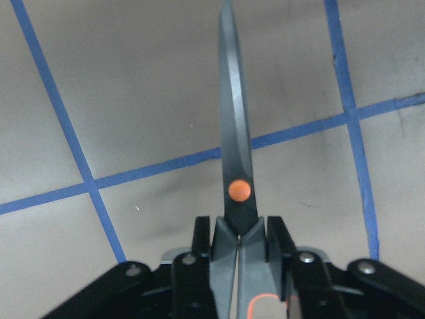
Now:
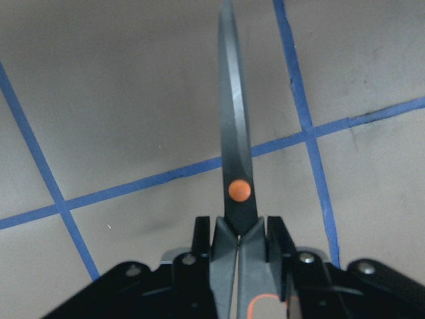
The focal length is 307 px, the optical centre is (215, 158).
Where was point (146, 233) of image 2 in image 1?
[174, 216]
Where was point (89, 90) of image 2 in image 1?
[122, 65]
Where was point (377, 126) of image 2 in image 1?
out of view
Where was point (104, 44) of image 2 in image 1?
[139, 18]
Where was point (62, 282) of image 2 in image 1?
[88, 262]
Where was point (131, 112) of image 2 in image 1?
[163, 89]
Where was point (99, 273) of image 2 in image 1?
[126, 255]
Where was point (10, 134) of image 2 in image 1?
[43, 110]
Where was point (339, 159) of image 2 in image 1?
[384, 144]
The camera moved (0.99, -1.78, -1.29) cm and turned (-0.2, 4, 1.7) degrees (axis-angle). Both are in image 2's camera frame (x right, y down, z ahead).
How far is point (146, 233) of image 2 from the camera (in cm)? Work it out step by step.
In image 1: (174, 216)
Lens distortion: small
Corrected for the turn = (174, 216) rotated by (0.2, -4, -1.7) degrees = (154, 217)
Disparity in y = 217 - 233 = -16 px
Pixels from centre = 217 - 158 = 59 px
Depth = (focal length * move down - pixels from centre * move ahead) / disparity = (307 * (-1.78) - 59 * (-1.29)) / (-16) = (-546.46 - (-76.11)) / (-16) = -470.35 / (-16) = 29.4 cm
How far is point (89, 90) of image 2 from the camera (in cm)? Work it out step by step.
In image 1: (122, 65)
Lens distortion: small
Corrected for the turn = (122, 65) rotated by (0.2, -4, -1.7) degrees = (95, 65)
Disparity in y = 65 - 90 = -25 px
Pixels from centre = 65 - 158 = -93 px
Depth = (focal length * move down - pixels from centre * move ahead) / disparity = (307 * (-1.78) - (-93) * (-1.29)) / (-25) = (-546.46 - 119.97) / (-25) = -666.43 / (-25) = 26.7 cm
